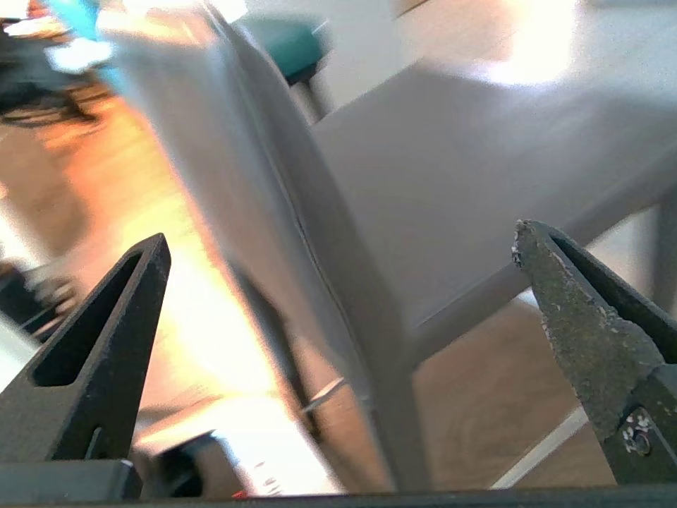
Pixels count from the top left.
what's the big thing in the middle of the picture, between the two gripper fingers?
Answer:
a grey chair
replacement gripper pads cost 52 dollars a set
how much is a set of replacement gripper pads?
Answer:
a set costs 52 dollars.
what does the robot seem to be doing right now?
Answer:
can't tell for sure, maybe approaching or moving past a chair
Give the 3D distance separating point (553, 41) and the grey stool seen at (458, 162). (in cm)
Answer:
Roughly 188.3cm.
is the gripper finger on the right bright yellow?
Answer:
no, it's black
